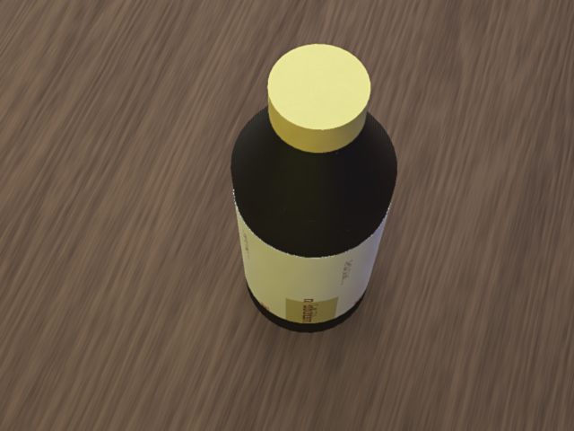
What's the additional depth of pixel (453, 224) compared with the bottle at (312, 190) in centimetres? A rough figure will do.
It's 13 cm farther away.
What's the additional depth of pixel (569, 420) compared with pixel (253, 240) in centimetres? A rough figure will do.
It's 6 cm farther away.
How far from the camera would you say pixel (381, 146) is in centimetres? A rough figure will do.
25 cm.
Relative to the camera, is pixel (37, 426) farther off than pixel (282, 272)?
yes
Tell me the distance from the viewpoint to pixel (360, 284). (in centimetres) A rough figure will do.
Close to 31 cm.
